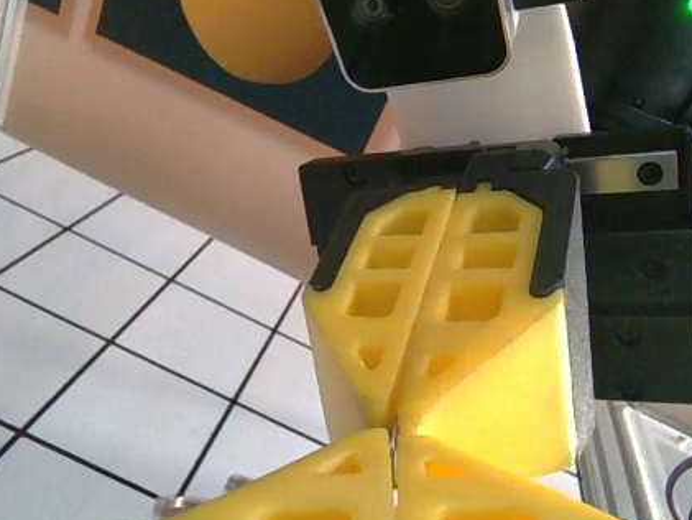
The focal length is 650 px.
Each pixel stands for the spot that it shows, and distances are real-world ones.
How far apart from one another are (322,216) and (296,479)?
0.108 meters

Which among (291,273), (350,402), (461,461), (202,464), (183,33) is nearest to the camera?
(461,461)

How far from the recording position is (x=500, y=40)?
0.147 metres

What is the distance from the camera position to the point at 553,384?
10.8 cm

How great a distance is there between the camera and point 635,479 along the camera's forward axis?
1.987 feet

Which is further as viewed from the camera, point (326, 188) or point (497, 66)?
point (326, 188)

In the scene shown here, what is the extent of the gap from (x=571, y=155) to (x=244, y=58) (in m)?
0.559

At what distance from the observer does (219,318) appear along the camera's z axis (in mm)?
559

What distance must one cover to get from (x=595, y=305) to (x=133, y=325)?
41.7 centimetres

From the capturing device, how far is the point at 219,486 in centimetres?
42.2

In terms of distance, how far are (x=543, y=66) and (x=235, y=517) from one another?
0.127 meters

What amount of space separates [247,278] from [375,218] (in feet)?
1.612

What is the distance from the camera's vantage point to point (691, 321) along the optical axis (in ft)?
0.500

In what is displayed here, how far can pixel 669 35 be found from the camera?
0.196 meters

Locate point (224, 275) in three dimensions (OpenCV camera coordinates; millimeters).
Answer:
(-112, 14, 613)

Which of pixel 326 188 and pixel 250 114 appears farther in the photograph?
pixel 250 114

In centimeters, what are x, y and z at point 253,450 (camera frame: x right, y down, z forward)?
(-6.3, 13.0, 45.7)

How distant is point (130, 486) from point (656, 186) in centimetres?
35.3

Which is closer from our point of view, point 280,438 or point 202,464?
point 202,464

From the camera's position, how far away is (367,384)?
10.4 centimetres

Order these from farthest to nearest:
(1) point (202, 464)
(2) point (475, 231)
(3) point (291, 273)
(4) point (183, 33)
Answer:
(3) point (291, 273) → (4) point (183, 33) → (1) point (202, 464) → (2) point (475, 231)

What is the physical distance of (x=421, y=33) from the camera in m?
0.151

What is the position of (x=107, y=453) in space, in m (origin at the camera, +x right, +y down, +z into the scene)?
(-0.145, 0.118, 0.410)
